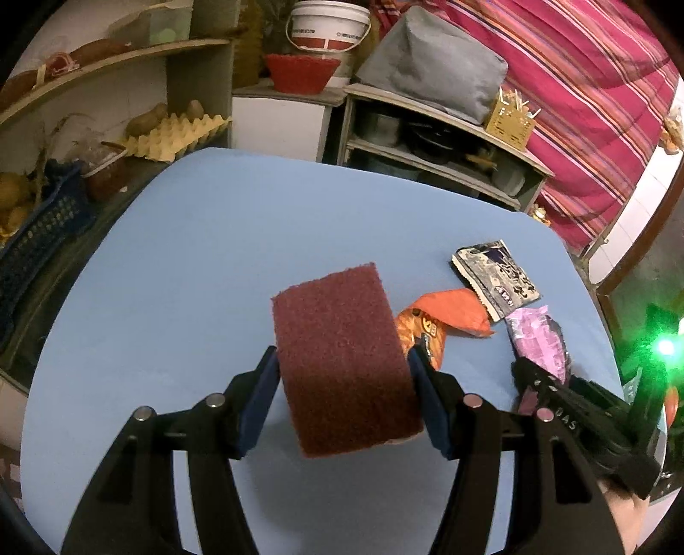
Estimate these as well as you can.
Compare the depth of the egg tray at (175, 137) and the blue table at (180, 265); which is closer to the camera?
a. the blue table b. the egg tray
a.

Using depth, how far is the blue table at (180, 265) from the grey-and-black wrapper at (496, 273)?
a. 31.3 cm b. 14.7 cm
a.

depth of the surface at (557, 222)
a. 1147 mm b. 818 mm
a.

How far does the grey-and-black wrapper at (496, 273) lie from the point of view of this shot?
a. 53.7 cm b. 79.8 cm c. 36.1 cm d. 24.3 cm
d.

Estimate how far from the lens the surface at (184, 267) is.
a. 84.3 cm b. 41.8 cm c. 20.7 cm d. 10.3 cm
c.

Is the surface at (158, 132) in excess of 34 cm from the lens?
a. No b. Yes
b.

